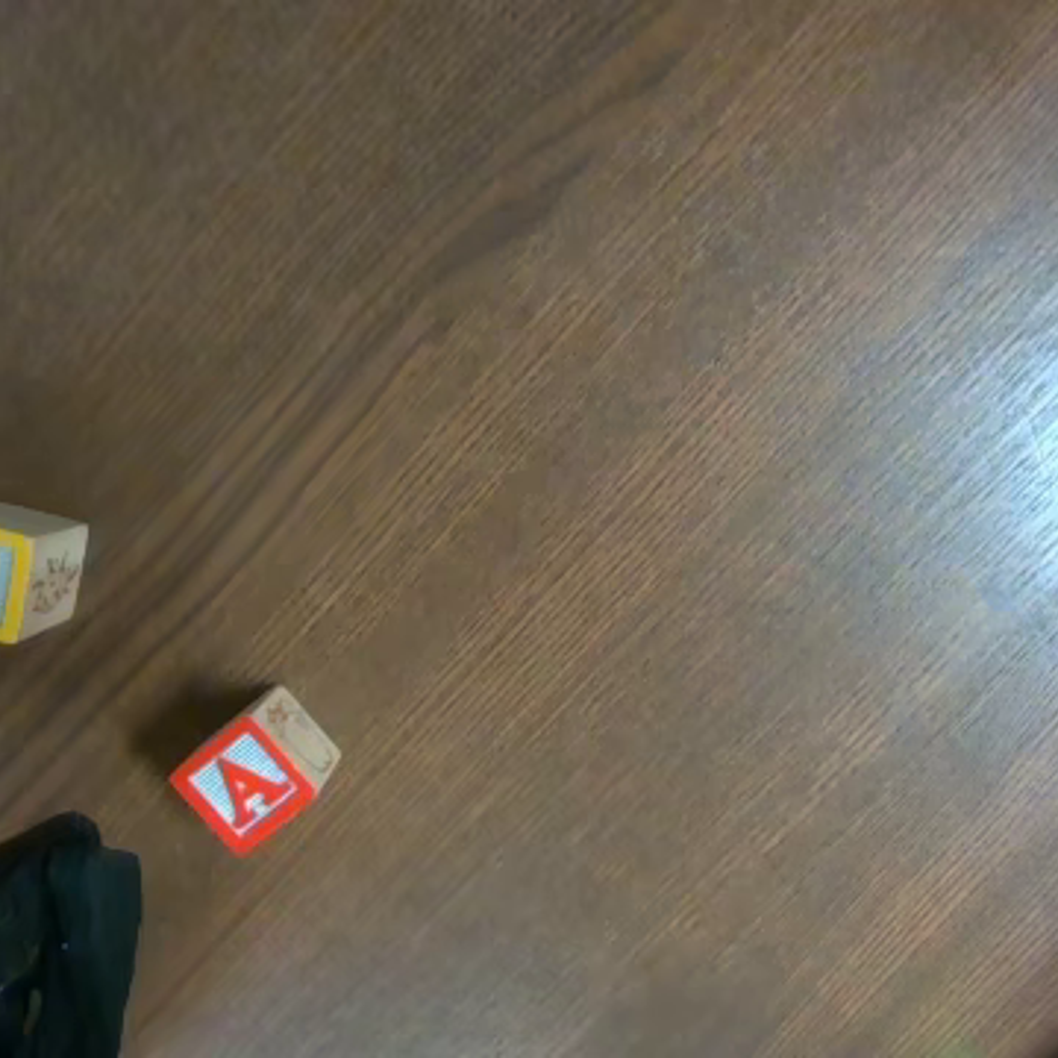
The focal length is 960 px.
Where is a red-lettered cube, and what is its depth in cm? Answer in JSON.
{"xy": [257, 768], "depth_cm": 26.2}
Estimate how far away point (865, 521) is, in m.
0.29
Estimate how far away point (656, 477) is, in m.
0.28
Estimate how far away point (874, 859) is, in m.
0.30
